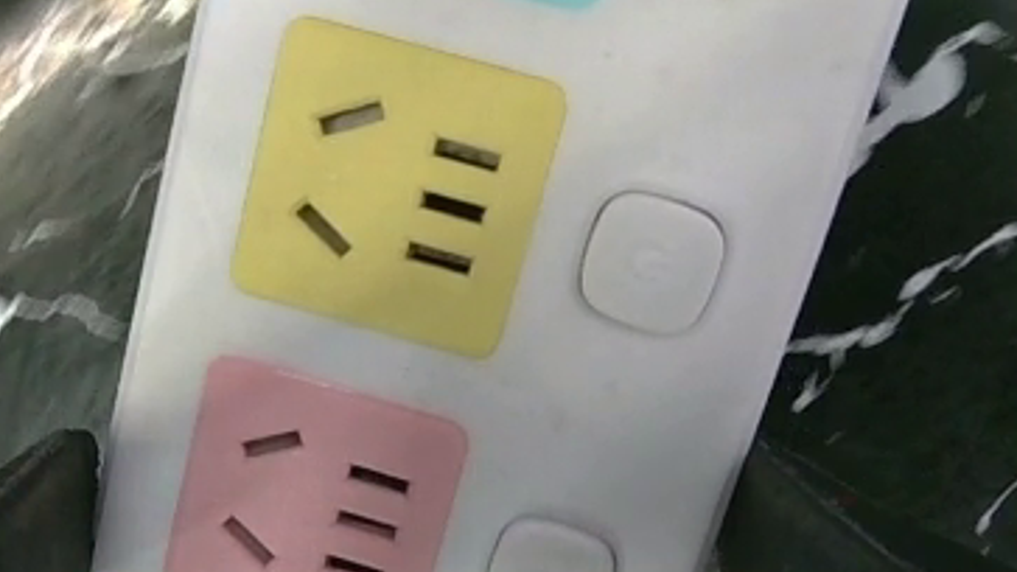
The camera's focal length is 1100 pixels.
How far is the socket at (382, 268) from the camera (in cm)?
12.7
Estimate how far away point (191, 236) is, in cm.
12.7
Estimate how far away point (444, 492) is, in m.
0.130
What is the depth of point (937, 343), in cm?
16.0
